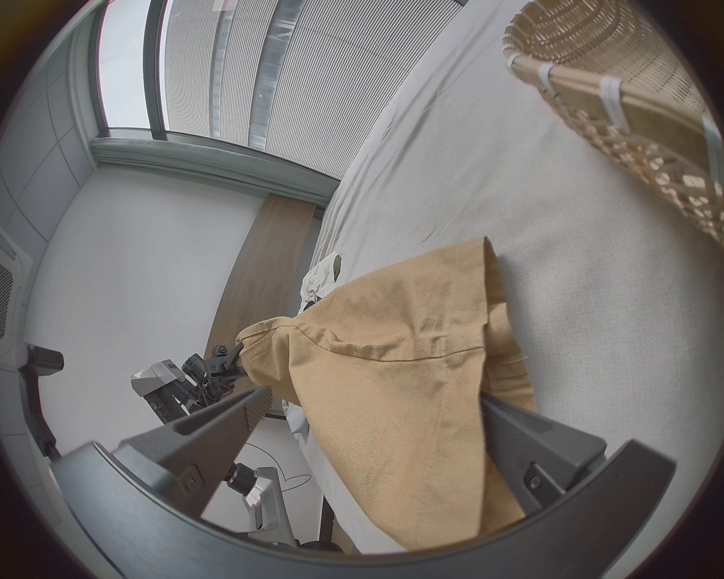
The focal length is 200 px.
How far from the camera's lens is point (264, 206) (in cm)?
129.6

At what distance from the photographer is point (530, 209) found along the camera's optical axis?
0.11 m

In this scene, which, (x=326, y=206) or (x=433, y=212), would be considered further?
(x=326, y=206)

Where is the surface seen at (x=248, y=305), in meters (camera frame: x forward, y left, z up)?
(1.043, 0.658, -0.088)

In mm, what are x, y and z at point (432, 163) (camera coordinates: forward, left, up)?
(249, -105, 187)

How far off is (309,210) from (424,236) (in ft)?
4.62

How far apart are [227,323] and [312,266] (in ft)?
1.94

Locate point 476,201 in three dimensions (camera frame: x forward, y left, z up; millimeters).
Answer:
(162, -111, 86)

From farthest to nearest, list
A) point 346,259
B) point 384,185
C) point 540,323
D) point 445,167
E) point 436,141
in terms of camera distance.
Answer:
point 346,259 > point 384,185 > point 436,141 > point 445,167 > point 540,323

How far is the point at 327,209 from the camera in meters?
1.38

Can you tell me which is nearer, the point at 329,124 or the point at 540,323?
the point at 540,323

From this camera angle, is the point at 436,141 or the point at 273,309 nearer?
the point at 436,141

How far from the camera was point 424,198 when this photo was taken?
0.25 metres

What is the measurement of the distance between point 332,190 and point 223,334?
3.903 ft

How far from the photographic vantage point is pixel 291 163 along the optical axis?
3.982 feet

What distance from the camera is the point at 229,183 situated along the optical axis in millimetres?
1213

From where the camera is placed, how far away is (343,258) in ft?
1.93

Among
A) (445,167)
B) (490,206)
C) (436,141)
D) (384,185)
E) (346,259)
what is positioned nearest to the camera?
(490,206)

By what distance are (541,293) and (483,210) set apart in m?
0.10

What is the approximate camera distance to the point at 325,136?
3.419ft

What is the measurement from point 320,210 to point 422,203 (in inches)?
56.13

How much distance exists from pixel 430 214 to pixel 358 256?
0.24 m

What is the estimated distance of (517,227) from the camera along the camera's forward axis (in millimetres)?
119
